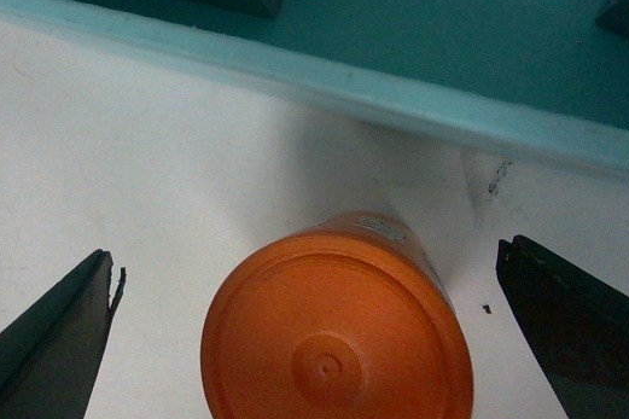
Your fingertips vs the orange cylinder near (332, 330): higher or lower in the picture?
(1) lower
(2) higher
(2)
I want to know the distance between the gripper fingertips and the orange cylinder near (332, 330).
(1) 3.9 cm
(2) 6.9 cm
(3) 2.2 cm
(3)
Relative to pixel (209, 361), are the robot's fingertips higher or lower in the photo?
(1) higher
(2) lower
(1)
